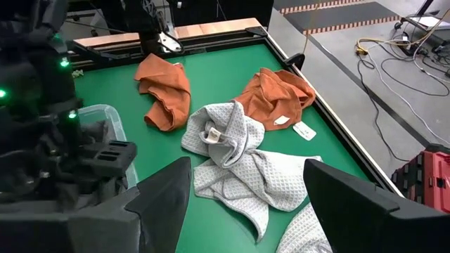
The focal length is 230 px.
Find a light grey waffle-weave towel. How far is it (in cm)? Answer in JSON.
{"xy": [250, 178], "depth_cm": 42.9}
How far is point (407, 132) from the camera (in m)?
1.737
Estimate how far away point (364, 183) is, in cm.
7.8
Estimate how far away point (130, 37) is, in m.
0.772
